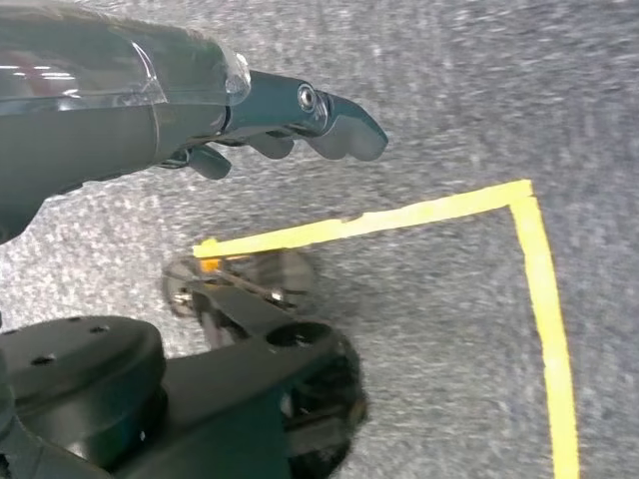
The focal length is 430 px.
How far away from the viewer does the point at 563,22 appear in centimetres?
50.6

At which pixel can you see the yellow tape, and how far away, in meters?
(545, 300), 0.549 meters

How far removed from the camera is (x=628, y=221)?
529 millimetres

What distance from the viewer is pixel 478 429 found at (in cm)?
58.2

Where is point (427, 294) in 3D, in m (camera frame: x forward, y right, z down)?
(0.562, 0.137, 0.071)

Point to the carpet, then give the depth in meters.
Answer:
(626, 120), 0.514 meters

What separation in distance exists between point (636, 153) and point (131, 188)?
0.629 metres

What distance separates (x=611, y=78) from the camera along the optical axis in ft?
1.670

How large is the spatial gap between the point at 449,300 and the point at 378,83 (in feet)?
0.940

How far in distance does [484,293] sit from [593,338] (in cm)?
14.1

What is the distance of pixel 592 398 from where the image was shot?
0.562 metres

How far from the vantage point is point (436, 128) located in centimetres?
53.2

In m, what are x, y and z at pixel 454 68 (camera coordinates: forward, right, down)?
(0.520, 0.160, -0.204)

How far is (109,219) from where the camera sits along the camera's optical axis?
0.587 m

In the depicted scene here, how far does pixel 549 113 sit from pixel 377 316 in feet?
1.049

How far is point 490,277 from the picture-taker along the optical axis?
55.2cm
